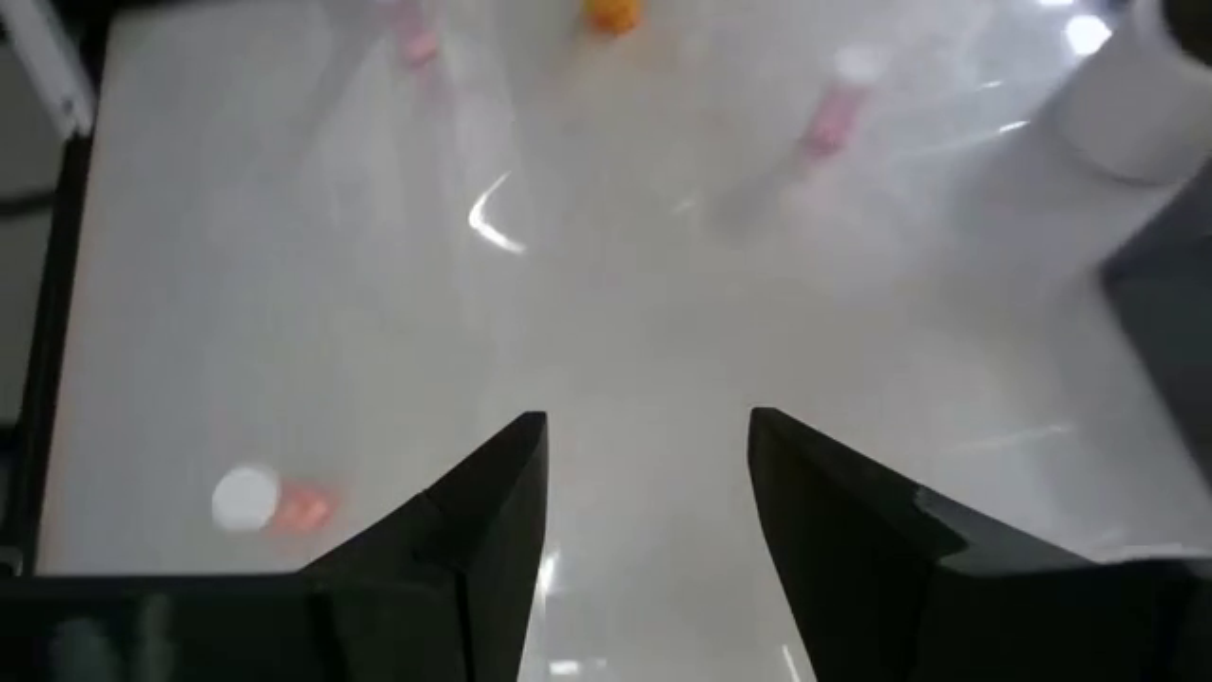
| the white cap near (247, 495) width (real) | 4 centimetres |
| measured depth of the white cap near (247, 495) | 32 centimetres |
